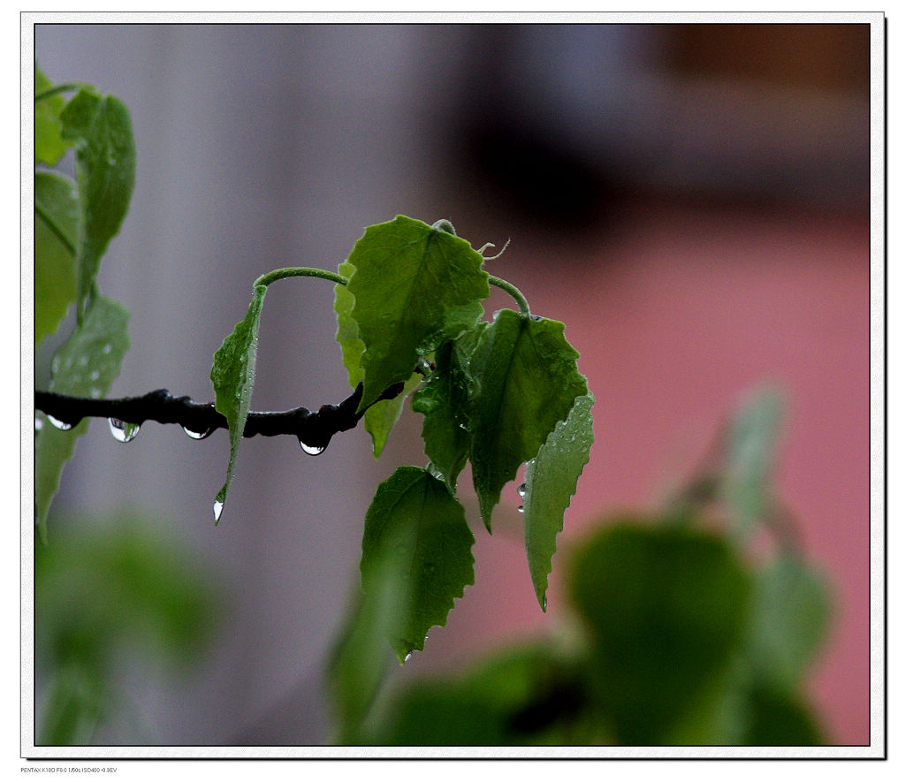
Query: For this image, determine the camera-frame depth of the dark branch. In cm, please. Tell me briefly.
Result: Estimated at 18.0 cm.
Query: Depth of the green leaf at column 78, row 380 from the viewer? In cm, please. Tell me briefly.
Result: Roughly 20.3 cm.
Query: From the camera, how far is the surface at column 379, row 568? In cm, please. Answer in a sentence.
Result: Its depth is about 17.0 cm.
